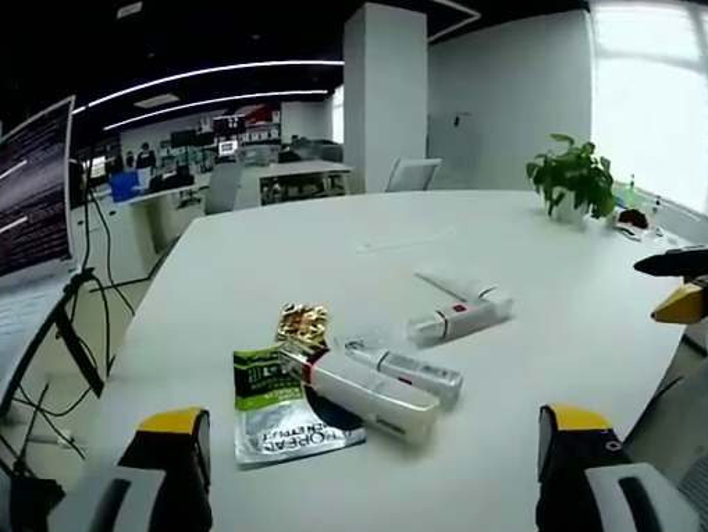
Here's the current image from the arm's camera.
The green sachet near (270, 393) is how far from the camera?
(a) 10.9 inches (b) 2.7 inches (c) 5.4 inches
a

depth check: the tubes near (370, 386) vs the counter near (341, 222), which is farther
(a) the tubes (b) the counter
b

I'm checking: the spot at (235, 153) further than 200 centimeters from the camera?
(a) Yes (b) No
a

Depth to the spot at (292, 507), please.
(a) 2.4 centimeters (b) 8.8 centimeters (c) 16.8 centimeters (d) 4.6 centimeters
c

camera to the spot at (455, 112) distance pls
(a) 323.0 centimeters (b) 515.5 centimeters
a

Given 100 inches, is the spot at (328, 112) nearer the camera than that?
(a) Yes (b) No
b

